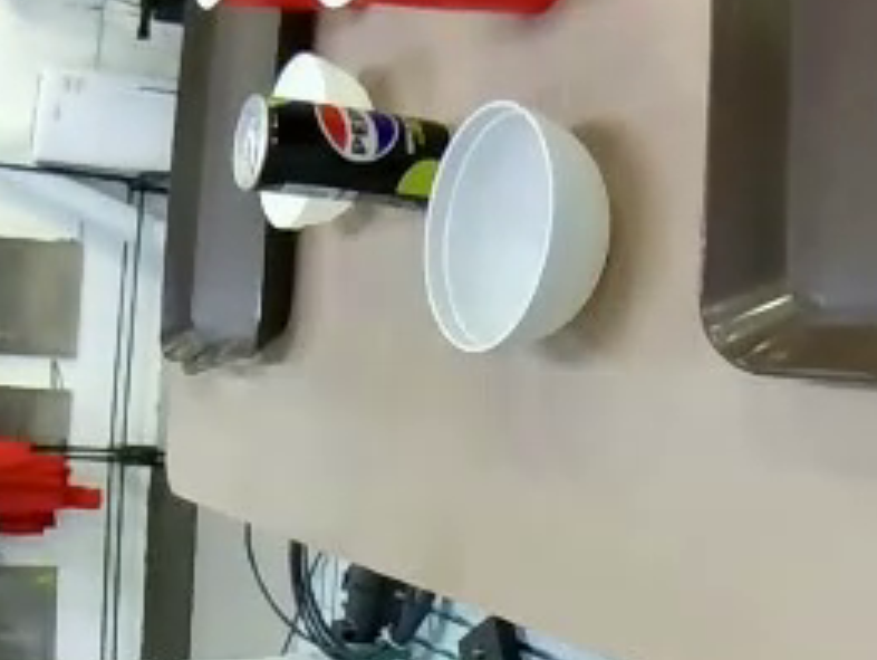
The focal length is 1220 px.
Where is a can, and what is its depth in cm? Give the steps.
Position in the image: (312, 149)
Edge pixels: (334, 197), (346, 107)
Apparent size = √((346 − 334)² + (197 − 107)²) = 91 px
Real size ≈ 4.9 cm
Distance from the camera = focal length × real size / apparent size = 1220 × 4.9 / 91 = 65.7 cm
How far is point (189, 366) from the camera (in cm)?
103.6
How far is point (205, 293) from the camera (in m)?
1.006
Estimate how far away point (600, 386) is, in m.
0.532
